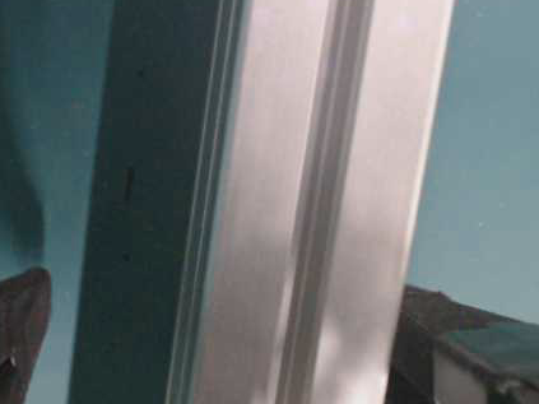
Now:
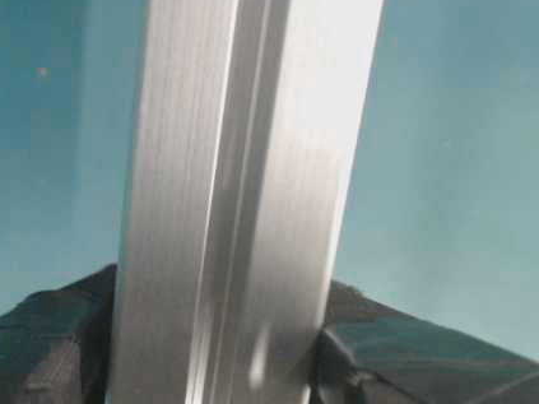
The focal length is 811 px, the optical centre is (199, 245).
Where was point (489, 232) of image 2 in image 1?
out of view
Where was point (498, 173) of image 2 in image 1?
out of view
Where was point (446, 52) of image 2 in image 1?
out of view
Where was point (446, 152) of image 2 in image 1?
out of view
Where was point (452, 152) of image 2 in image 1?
out of view
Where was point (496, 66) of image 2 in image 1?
out of view
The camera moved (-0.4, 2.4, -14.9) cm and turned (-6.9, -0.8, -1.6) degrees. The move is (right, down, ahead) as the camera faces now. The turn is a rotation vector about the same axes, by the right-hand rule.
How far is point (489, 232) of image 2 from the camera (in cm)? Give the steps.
Match in image 1: out of view, so can't triangulate
Depth ≈ 34.5 cm
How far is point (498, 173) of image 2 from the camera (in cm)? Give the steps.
Match in image 1: out of view, so can't triangulate
Depth ≈ 33.9 cm
